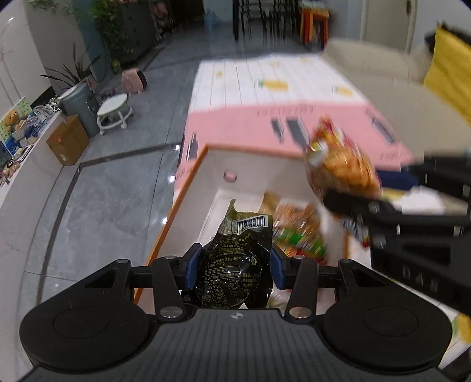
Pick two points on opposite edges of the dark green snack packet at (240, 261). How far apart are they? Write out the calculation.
Actual span ≈ 3.7 cm
Opposite edges: (207, 247), (262, 271)
Apparent span = sqrt((262 - 207)^2 + (271 - 247)^2) = 60 px
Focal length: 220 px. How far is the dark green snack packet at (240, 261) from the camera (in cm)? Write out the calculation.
Depth = focal length * actual span / apparent span = 220 * 3.7 / 60 = 13.6 cm
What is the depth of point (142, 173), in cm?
94.9
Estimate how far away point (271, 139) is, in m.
0.45
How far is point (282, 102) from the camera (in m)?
0.53
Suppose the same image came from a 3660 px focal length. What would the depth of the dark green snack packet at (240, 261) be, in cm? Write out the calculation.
Depth = focal length * actual span / apparent span = 3660 * 3.7 / 60 = 225.7 cm
